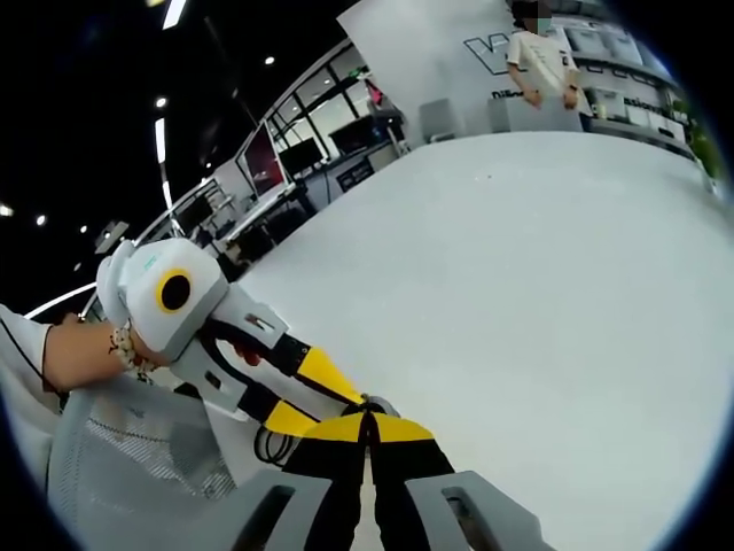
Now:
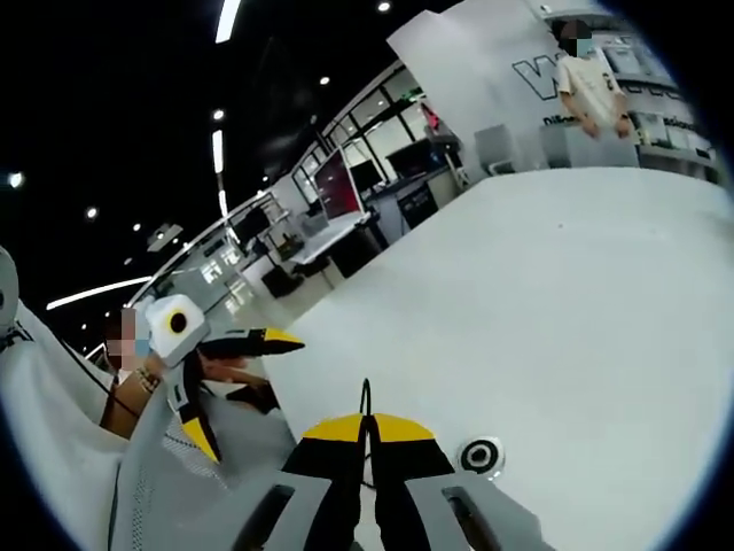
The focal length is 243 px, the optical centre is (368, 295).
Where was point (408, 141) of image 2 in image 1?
[352, 118]
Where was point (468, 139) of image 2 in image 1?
[412, 113]
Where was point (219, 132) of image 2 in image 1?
[161, 121]
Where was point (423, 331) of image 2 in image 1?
[334, 286]
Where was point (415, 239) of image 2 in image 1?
[346, 202]
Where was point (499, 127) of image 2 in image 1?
[443, 101]
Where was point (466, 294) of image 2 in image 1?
[382, 246]
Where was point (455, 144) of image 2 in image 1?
[398, 118]
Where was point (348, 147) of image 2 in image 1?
[292, 128]
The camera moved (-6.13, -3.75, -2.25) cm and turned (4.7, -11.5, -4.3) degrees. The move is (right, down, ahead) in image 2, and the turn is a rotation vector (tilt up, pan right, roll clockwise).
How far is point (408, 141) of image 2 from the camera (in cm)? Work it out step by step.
Match in image 1: (352, 118)
Lens distortion: too large to triangulate
Depth ≈ 322.1 cm
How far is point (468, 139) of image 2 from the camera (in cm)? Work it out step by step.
Match in image 1: (412, 113)
Lens distortion: too large to triangulate
Depth ≈ 192.5 cm
